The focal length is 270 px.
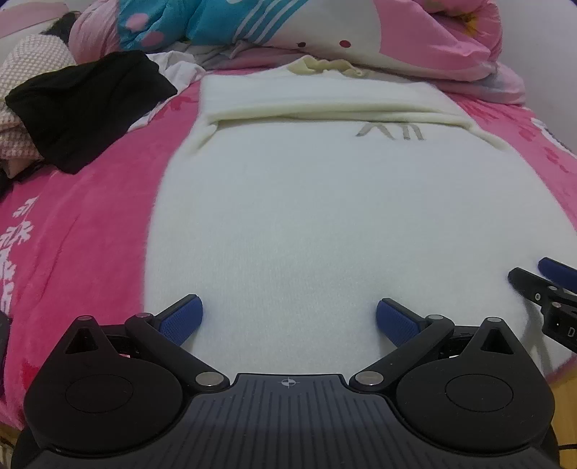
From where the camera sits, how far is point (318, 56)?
0.47m

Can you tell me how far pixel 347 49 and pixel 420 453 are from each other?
0.57 metres

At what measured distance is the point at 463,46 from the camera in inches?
14.39

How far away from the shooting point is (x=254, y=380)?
6.3 centimetres

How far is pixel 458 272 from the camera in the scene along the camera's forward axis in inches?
6.25

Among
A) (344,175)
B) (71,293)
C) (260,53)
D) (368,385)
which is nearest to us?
(368,385)

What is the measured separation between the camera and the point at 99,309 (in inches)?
5.64

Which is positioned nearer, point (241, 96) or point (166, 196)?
point (166, 196)

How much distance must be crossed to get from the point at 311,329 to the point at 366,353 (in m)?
0.03

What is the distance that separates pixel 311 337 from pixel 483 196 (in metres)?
0.21

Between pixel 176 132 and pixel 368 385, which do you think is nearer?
pixel 368 385

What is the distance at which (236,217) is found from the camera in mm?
192

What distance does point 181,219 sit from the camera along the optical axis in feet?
0.61

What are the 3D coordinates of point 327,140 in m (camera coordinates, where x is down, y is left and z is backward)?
(-0.104, -0.040, -0.273)

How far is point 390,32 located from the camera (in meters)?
0.36

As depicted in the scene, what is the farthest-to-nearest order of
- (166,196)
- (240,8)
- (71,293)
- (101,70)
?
(240,8) > (101,70) > (166,196) > (71,293)

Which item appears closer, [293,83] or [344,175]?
[344,175]

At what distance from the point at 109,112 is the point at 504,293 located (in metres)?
0.52

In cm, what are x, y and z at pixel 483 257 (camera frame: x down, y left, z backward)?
(1.4, -14.6, -16.7)

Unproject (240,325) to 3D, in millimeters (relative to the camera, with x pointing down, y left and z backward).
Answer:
(47, 27, -139)

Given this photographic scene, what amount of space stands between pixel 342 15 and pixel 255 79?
0.695 ft

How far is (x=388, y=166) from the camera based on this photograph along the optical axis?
242 millimetres

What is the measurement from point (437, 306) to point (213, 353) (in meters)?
0.13
